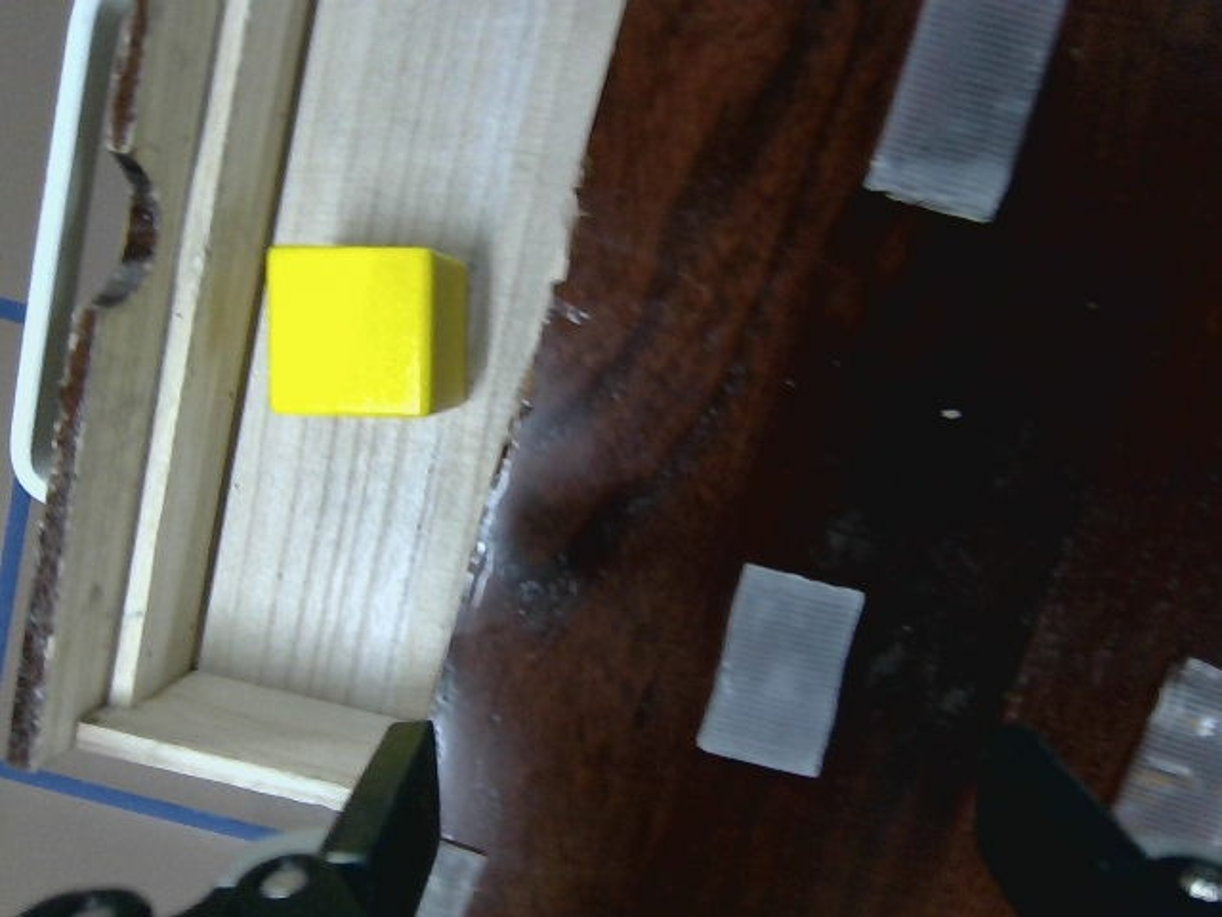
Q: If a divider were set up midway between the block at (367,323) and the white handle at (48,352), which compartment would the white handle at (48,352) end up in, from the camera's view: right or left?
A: Left.
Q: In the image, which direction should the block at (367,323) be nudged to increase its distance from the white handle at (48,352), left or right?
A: Right.
